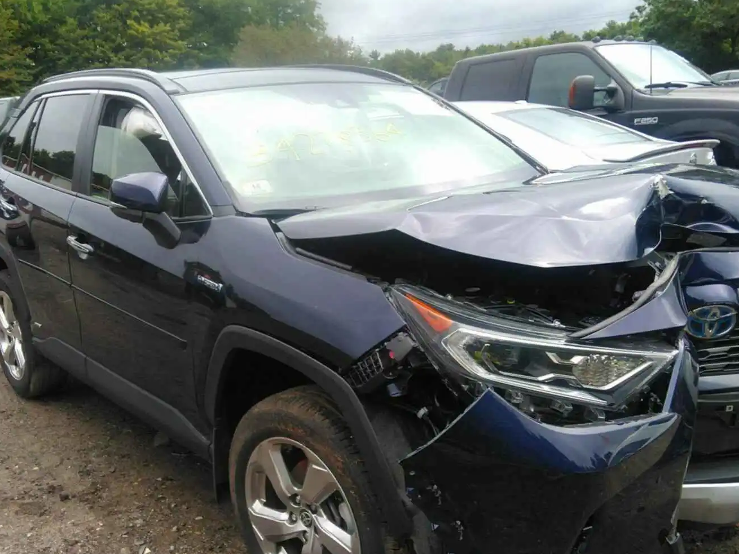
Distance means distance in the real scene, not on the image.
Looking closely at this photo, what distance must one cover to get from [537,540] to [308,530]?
0.86 meters

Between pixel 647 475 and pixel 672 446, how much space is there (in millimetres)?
103

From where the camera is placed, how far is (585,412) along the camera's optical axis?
2001 millimetres

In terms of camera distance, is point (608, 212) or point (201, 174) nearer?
point (608, 212)

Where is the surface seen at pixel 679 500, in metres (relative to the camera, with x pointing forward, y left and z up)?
(2.16, -0.83, -0.60)

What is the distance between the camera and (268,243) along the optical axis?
2646 millimetres

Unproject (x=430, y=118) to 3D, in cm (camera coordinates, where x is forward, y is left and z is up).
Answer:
(388, -28, 75)

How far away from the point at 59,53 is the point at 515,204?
5904 cm

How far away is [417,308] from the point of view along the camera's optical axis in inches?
84.7

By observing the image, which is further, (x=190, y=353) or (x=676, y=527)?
(x=190, y=353)

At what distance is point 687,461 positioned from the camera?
211 cm

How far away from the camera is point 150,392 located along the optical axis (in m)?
3.29

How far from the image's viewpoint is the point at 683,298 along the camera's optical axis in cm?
237

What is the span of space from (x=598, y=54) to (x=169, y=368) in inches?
264

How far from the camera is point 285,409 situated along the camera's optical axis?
2.51 m

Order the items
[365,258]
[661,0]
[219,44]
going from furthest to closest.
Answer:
[219,44] → [661,0] → [365,258]

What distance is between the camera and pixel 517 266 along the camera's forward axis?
2.15 metres

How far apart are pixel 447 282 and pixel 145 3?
2394 inches

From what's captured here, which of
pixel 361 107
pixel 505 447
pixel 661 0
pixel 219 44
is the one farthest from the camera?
pixel 219 44

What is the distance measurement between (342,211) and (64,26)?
2390 inches

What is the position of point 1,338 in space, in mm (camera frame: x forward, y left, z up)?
(4981, 2340, -393)

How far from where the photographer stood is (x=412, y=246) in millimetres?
2239

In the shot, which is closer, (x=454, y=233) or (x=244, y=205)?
(x=454, y=233)
